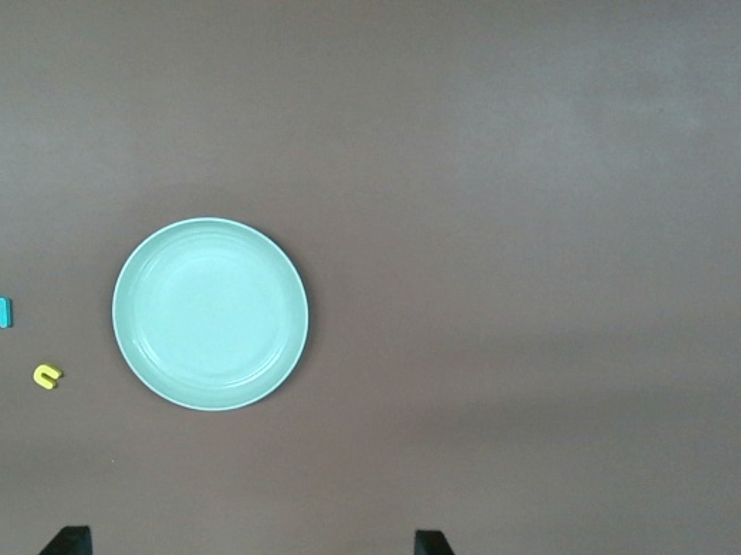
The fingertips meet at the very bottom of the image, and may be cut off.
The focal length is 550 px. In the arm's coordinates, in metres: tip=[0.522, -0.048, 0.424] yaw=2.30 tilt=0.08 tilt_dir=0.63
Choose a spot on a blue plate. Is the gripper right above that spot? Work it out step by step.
Blue plate: pixel (210, 298)
Going straight down, the gripper lands at: (283, 324)
Error right in the picture ~ -0.075 m
Error up in the picture ~ 0.027 m
Picture right, in the arm's axes = (cos(yaw), sin(yaw)) = (cos(2.30), sin(2.30)) = (-0.666, 0.746)
Picture up, in the arm's axes = (-sin(yaw), cos(yaw)) = (-0.746, -0.666)
Move = error right * picture right + error up * picture up = -0.075 * (-0.666, 0.746) + 0.027 * (-0.746, -0.666) = (0.030, -0.074) m
Goal = tip + move = (0.522, -0.048) + (0.030, -0.074) = (0.552, -0.122) m
Distance to move = sqrt(0.030**2 + (-0.074)**2) = 0.080 m
Lined up (within 0.02 m)? 0.080 >= 0.02, so no
